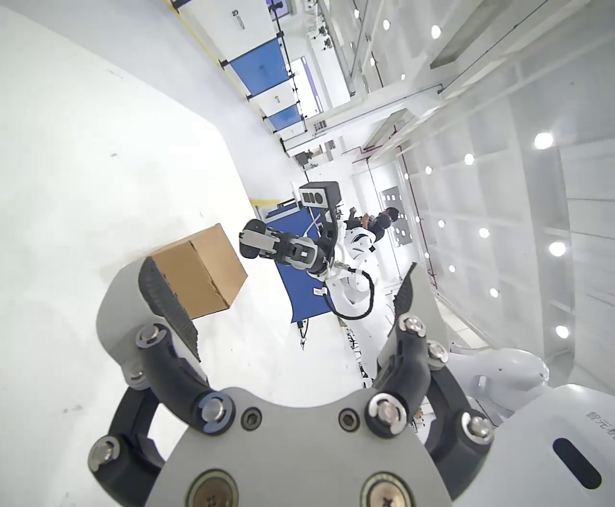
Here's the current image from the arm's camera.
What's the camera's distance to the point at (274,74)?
399.9 centimeters or so.
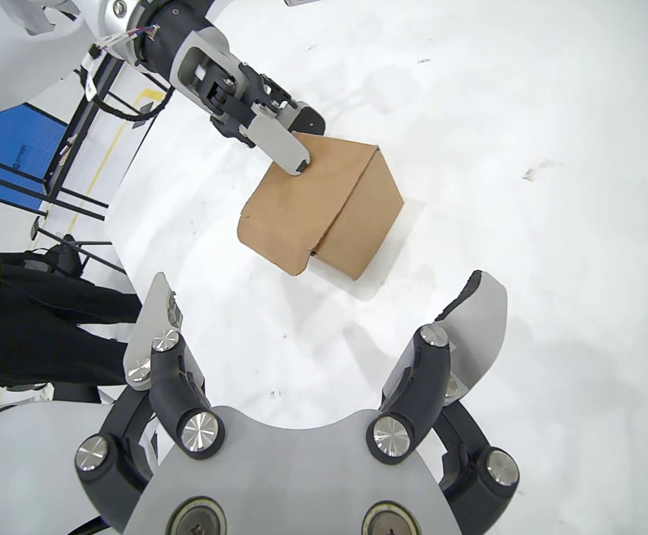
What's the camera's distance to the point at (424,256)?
21.8 centimeters or so.
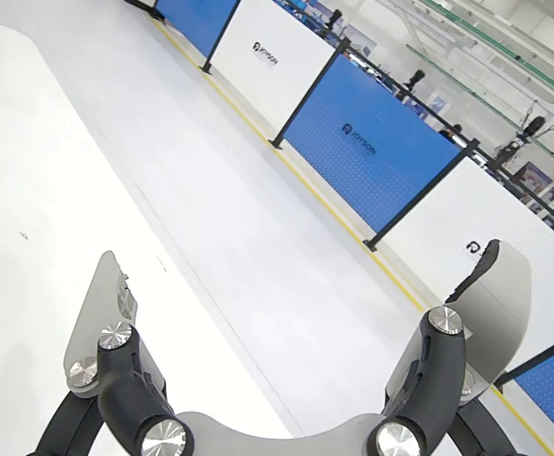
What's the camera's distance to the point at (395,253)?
241.1 centimeters or so.
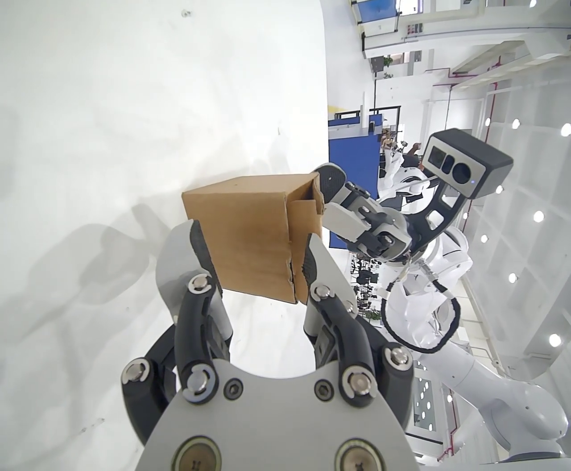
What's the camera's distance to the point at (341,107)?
355.6 centimeters or so.
